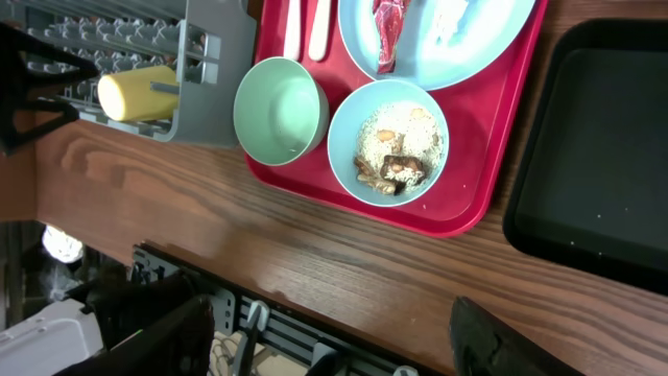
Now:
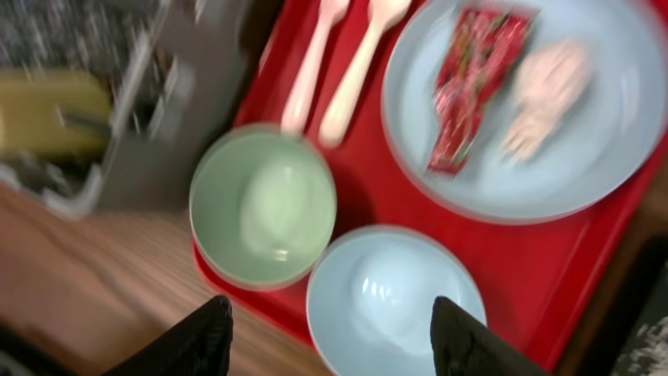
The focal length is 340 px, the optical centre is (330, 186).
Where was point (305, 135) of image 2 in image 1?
[301, 61]
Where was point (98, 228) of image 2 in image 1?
[192, 169]
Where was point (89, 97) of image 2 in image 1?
[166, 78]
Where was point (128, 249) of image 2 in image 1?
[212, 177]
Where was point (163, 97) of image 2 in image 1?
[204, 59]
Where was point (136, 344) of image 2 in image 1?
[229, 239]
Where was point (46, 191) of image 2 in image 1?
[154, 134]
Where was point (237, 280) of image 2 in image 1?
[271, 164]
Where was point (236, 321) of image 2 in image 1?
[285, 205]
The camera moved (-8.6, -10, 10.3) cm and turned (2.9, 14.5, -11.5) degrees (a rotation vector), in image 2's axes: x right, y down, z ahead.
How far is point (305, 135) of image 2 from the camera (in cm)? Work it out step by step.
Match in image 1: (301, 61)
Lens distortion: small
Corrected for the turn = (301, 61) rotated by (-2.9, -14.5, 11.5) degrees = (238, 63)
Parallax in y = 63 − 135 = -72 px
Pixels from centre = 63 − 186 = -123 px
Depth = (focal length × move down − pixels from centre × move ahead) ÷ parallax = (340 × (-10) − (-123) × 10.3) ÷ (-72) = (-3400 − (-1266.9)) ÷ (-72) = -2133.1 ÷ (-72) = 29.6 cm
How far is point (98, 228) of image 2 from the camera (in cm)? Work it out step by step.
Match in image 1: (192, 169)
Lens distortion: small
Corrected for the turn = (192, 169) rotated by (-2.9, -14.5, 11.5) degrees = (85, 144)
Parallax in y = 144 − 228 = -84 px
Pixels from centre = 144 − 186 = -42 px
Depth = (focal length × move down − pixels from centre × move ahead) ÷ parallax = (340 × (-10) − (-42) × 10.3) ÷ (-84) = (-3400 − (-432.6)) ÷ (-84) = -2967.4 ÷ (-84) = 35.3 cm
